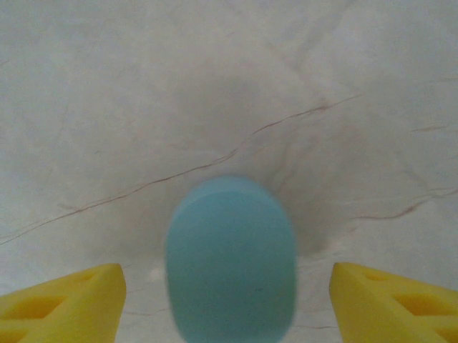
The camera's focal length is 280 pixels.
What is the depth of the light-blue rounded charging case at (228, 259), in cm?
8.5
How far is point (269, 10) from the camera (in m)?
0.09
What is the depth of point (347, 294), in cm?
8.1
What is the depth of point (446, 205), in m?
0.11
